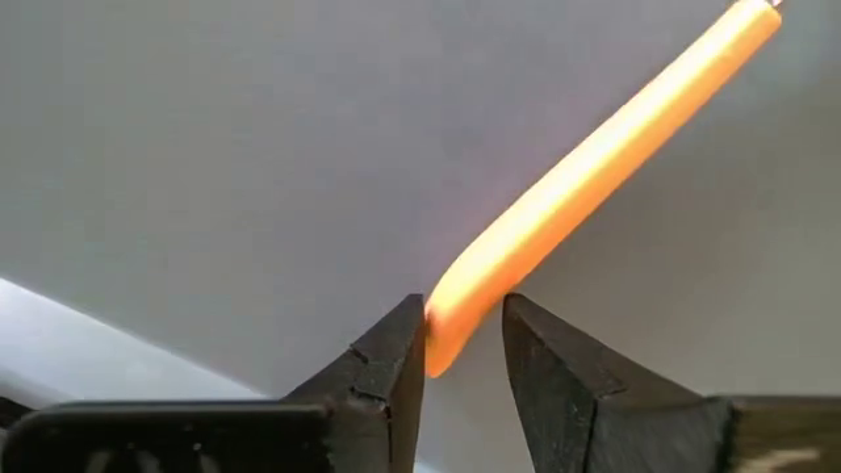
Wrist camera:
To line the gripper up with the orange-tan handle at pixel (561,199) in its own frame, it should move 22 millimetres right and 28 millimetres up.
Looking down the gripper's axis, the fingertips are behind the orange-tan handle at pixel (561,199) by 5 millimetres.
